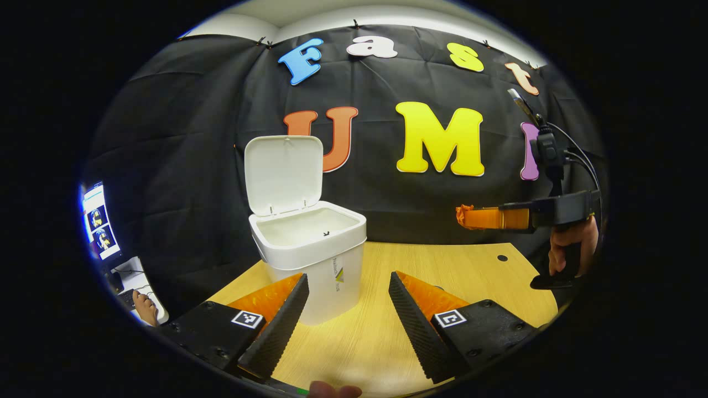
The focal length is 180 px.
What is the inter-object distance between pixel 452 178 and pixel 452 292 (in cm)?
44.1

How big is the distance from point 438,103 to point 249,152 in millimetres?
630

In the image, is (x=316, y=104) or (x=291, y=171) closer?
(x=291, y=171)

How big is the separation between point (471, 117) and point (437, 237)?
566 mm

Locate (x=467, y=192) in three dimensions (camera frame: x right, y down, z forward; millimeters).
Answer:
(429, -52, 562)

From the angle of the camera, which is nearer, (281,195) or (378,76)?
(281,195)

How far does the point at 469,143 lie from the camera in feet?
1.660

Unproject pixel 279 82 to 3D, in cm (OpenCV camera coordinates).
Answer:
(-34.2, -64.4, 58.3)

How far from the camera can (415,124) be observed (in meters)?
0.533

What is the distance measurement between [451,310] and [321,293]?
279mm

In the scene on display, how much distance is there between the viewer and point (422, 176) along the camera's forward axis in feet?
1.918

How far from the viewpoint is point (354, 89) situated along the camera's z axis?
55.3 centimetres

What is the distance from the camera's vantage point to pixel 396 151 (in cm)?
58.1

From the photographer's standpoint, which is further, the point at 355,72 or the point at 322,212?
the point at 355,72

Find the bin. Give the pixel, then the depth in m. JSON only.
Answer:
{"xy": [310, 249], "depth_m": 0.243}

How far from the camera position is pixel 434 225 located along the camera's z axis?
2.114 feet

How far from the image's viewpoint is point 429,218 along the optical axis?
2.072ft

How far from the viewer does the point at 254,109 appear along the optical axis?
0.604m
